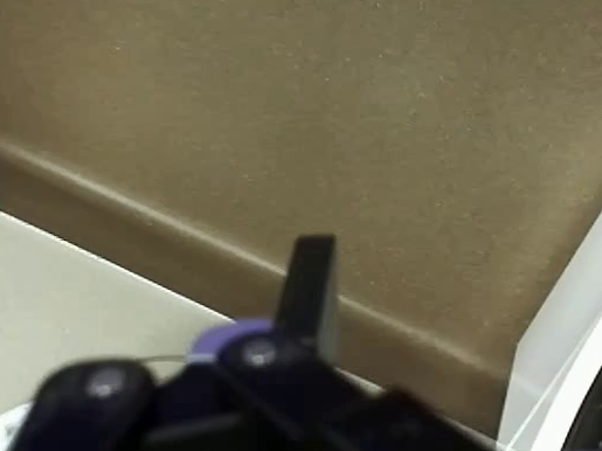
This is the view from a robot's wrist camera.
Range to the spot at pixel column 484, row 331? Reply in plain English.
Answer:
The camera is 127 cm from the spot at pixel column 484, row 331.
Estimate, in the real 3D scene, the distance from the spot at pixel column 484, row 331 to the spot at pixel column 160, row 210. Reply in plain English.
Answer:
53 cm
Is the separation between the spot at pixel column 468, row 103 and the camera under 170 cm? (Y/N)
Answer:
Y.
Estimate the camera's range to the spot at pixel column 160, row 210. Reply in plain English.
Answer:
Somewhere near 137 cm.
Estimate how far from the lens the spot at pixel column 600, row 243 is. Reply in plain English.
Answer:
103 cm from the camera.
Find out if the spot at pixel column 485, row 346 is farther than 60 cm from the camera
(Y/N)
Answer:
Y.
